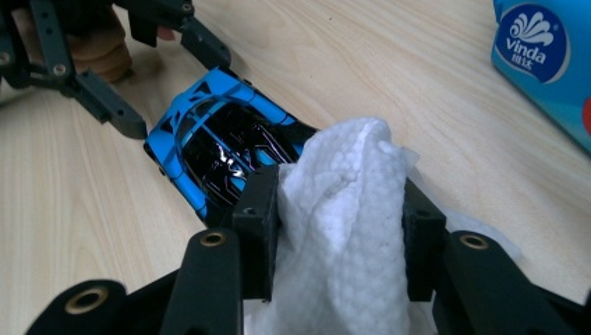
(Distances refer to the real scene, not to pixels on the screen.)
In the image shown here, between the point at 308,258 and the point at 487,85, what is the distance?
12.8 cm

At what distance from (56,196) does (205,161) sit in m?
0.139

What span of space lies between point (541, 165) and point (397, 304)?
0.318 feet

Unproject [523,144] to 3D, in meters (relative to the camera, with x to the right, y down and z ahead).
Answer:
(0.097, -0.010, 0.128)

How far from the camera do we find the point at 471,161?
131 mm

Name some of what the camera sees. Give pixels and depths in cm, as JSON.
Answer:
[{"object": "bunched white wipe", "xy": [340, 251], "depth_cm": 7.9}, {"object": "car", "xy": [216, 147], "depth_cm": 14.6}]

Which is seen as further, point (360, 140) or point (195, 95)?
point (195, 95)

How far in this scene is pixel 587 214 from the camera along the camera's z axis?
0.108 m

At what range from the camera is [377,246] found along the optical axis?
74mm

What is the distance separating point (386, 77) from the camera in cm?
17.0

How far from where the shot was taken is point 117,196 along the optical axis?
0.189 m

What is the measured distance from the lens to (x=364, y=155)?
0.093 m

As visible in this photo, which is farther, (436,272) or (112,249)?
(112,249)

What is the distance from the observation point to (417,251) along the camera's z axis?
0.237ft

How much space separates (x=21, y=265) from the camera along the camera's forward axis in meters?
0.184

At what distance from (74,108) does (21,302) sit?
16.1 cm

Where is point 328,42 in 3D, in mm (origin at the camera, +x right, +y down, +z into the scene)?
(22, -83, 200)

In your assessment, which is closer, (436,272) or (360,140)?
(436,272)
